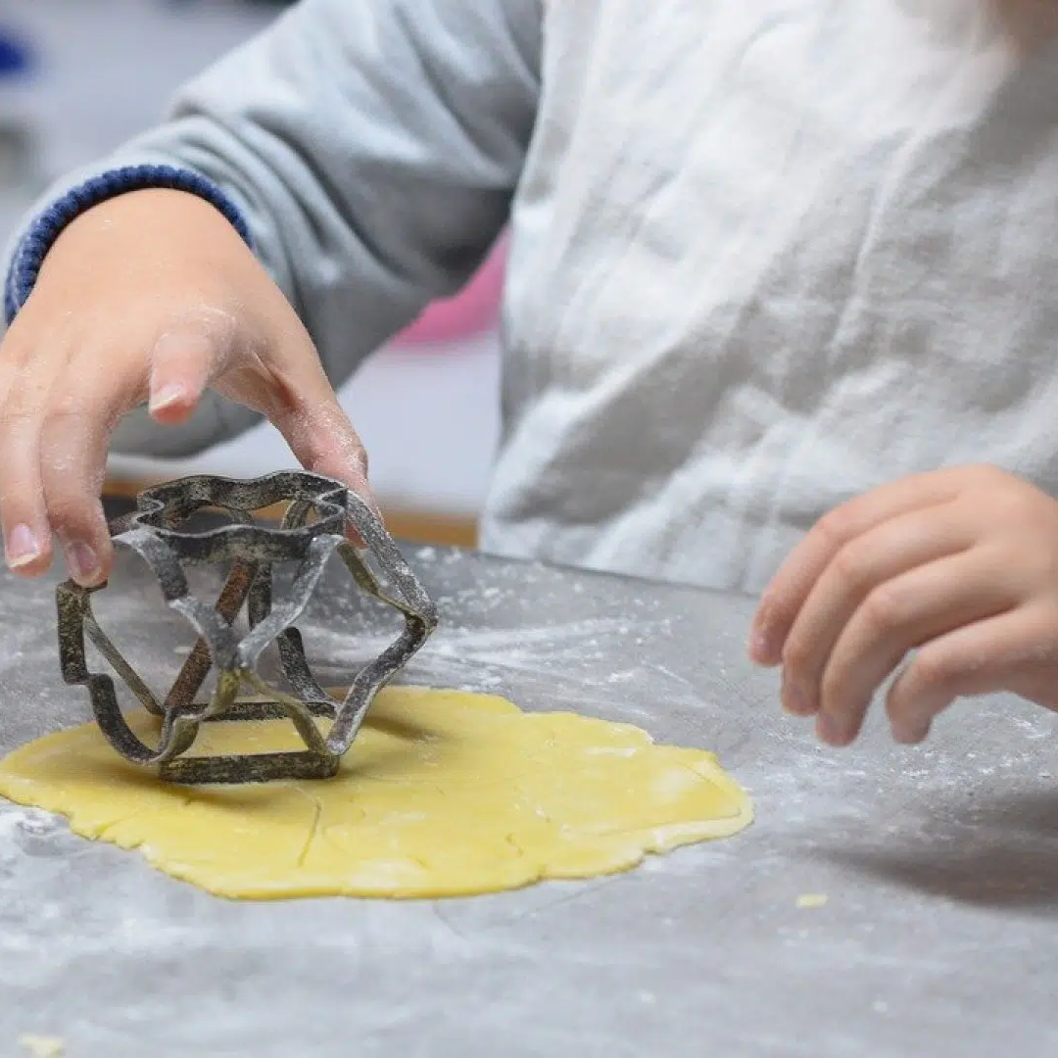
Input: 90 centimeters: is the dough scrap at (397, 800) farther than that from the camera?
Output: no
Input: 100 centimeters: is the metal cookie cutter at (264, 622) farther than that from the camera?
Output: no
Input: 120 centimeters: is the spot at pixel (1007, 784) farther than that from the camera?
Output: no
Input: 40 centimeters: is the spot at pixel (548, 602) farther than that from the camera?
Output: yes
Input: 30 centimeters: is the spot at pixel (928, 861) farther than that from the camera?
Output: yes
Input: 38 centimeters: is the spot at pixel (177, 194) farther than that from the camera?
Output: yes
Input: Estimate the distance that separates the spot at pixel (177, 194) and the dough scrap at (397, 800).
Output: 23.3 centimeters
Input: Now find how far the metal cookie cutter at (264, 622) is from the spot at pixel (928, 861).
Output: 15.2 centimeters
